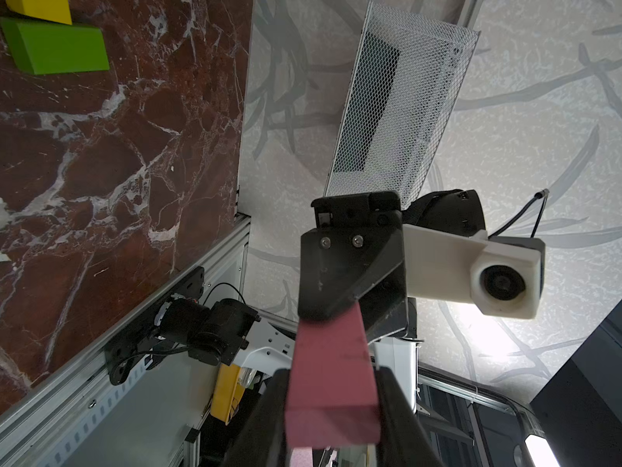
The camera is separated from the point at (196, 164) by 0.44 m.
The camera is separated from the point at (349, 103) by 0.46 m.
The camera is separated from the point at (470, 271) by 0.15 m.
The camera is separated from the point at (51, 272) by 0.28 m.
